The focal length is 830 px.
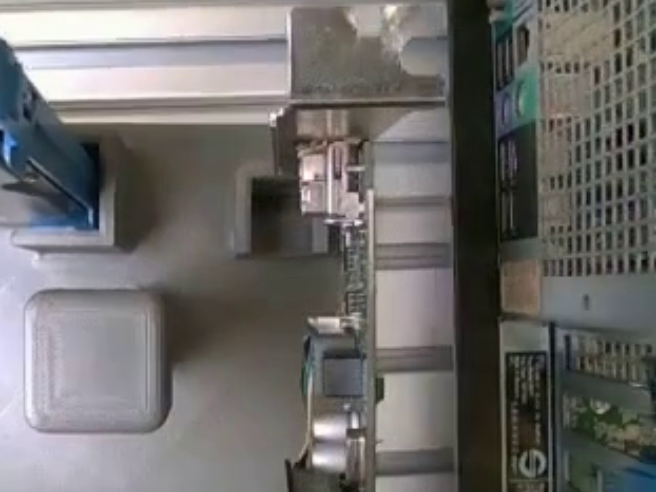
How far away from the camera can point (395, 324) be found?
0.31m

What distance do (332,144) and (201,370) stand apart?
0.17 meters

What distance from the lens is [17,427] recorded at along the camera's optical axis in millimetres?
286

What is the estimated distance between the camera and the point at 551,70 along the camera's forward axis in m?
0.25

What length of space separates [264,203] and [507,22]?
10.0 cm

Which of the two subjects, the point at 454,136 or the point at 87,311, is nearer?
the point at 87,311

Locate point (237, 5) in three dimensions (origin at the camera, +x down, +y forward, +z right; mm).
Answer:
(-89, 312, -34)

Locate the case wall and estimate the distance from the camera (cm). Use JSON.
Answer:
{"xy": [646, 104], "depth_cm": 19.6}

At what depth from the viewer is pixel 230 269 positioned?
29.9 cm

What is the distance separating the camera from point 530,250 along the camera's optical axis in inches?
10.56

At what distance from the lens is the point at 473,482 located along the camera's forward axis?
0.973 feet

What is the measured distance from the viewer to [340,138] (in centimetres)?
14.7

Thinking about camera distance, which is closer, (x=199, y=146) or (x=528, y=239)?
(x=528, y=239)

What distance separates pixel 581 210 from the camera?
230 mm

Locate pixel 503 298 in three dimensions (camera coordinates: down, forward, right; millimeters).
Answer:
(19, 294, 61)

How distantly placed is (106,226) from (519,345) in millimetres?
149

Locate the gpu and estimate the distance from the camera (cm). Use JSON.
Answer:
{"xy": [334, 400], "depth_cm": 14.8}

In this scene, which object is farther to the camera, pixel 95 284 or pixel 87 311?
pixel 95 284

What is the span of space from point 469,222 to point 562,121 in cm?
6.3
